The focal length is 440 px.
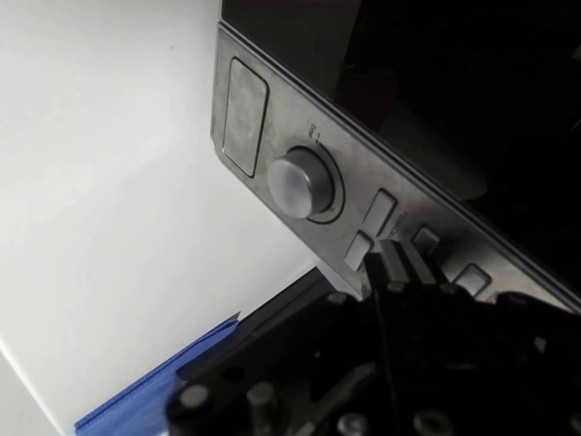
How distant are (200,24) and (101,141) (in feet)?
0.249

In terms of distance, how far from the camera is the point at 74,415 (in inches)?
16.63

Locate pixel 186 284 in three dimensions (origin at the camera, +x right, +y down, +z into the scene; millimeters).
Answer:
(-92, 60, 405)

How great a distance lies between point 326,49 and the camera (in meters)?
0.168

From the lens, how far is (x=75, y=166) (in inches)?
9.05

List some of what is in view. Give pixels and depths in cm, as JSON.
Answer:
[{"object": "chunky round silver knob", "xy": [299, 182], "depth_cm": 19.7}, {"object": "narrow brushed-silver control panel", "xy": [361, 170], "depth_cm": 18.0}]

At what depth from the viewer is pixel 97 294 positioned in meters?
0.318

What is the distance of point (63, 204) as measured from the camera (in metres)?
0.241

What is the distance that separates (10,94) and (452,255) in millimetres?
182

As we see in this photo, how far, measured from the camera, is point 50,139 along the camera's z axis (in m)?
0.210

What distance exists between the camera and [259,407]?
87mm

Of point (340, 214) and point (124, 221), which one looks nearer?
point (340, 214)

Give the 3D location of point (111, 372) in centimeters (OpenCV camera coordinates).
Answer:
(-16.1, 14.0, 41.6)

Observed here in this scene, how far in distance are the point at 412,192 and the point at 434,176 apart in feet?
0.041

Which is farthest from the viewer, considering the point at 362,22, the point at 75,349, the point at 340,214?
the point at 75,349

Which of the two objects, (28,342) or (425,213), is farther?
(28,342)

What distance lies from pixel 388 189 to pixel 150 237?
19.9 cm

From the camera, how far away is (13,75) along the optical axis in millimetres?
180
